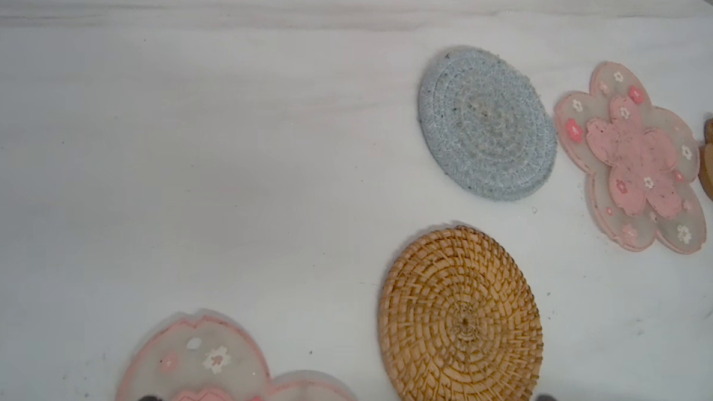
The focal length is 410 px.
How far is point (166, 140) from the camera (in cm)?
20.9
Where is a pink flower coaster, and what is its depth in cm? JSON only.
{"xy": [632, 145], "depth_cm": 32.6}
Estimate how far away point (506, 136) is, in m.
0.283
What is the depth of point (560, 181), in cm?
29.2
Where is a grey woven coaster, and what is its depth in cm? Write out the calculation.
Position in the image: (488, 127)
Endpoints: (446, 52), (523, 197)
Size in pixels = sqrt((523 - 446)^2 + (197 - 52)^2) = 164 px
True size ≈ 10.7 cm
Distance from the camera = focal length * true size / size in pixels = 410 * 10.7 / 164 = 26.8 cm
